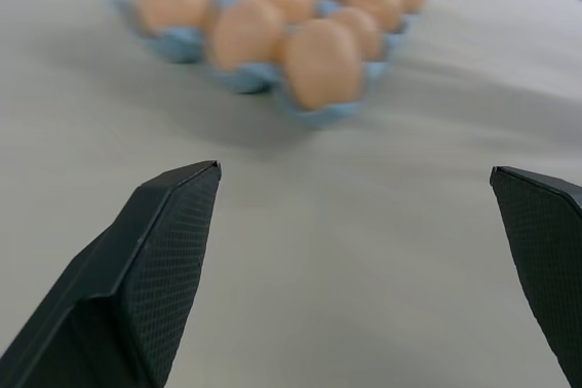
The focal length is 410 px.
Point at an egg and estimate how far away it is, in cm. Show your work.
Location: (322, 63)
Edge pixels: (311, 21), (331, 102)
Size in the image = sqrt((331 - 311)^2 + (102 - 21)^2) = 83 px
True size ≈ 4.1 cm
Depth = focal length * true size / size in the image = 410 * 4.1 / 83 = 20.3 cm
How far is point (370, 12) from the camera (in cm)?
25.6
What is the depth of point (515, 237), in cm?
9.1
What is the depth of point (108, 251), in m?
0.062
